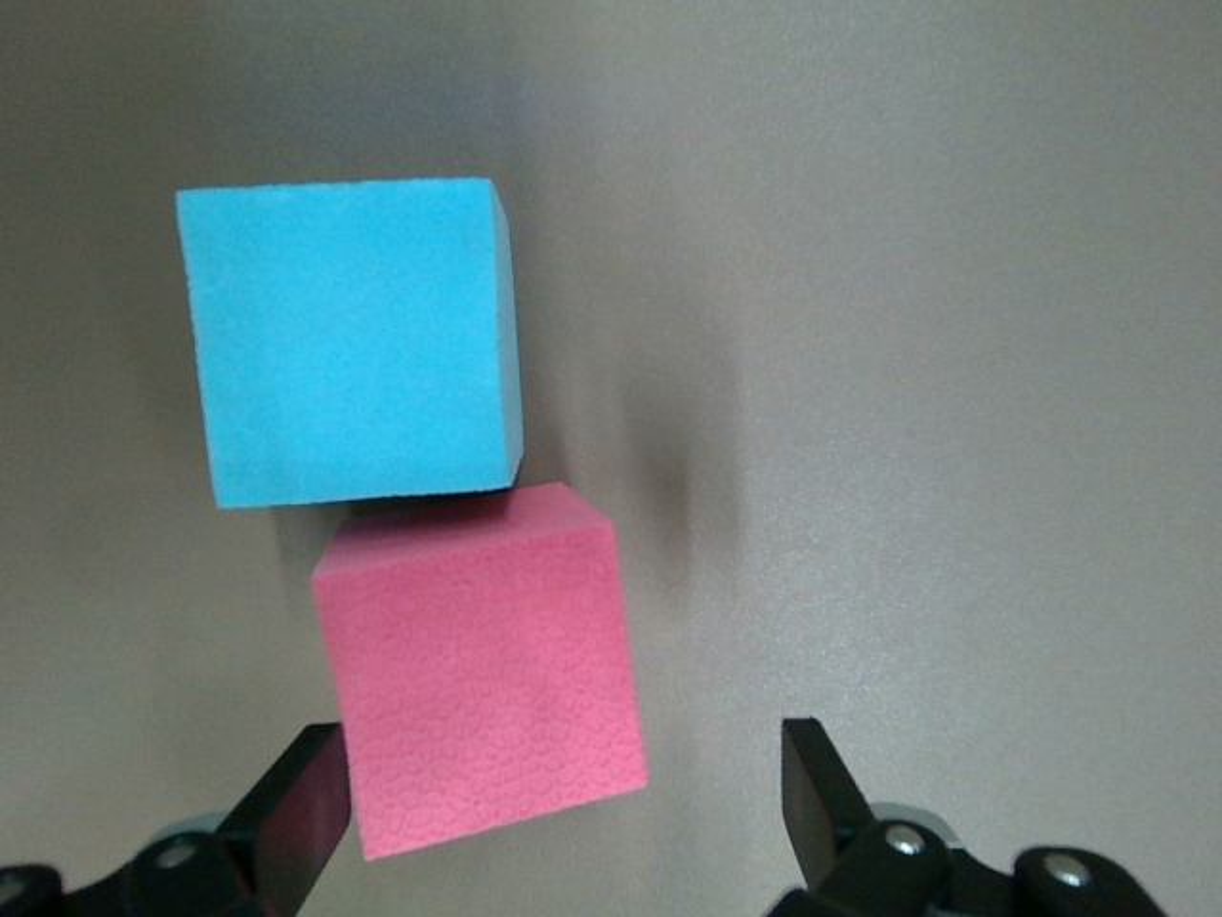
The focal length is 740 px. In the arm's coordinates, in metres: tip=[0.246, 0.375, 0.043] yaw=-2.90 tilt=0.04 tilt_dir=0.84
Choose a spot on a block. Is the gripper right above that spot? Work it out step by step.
Block: at (354, 304)
Where the gripper would land: (566, 730)
Error right in the image ~ -0.037 m
Error up in the image ~ 0.093 m
Image right, in the arm's axes = (cos(yaw), sin(yaw)) = (cos(-2.90), sin(-2.90)) = (-0.971, -0.239)
Image up, in the arm's axes = (-sin(yaw), cos(yaw)) = (0.239, -0.971)
Move = error right * image right + error up * image up = -0.037 * (-0.971, -0.239) + 0.093 * (0.239, -0.971) = (0.058, -0.081) m
Target = tip + move = (0.246, 0.375) + (0.058, -0.081) = (0.304, 0.294) m
Distance to move = sqrt(0.058**2 + (-0.081)**2) = 0.100 m
Lined up (within 0.02 m)? 0.100 >= 0.02, so no
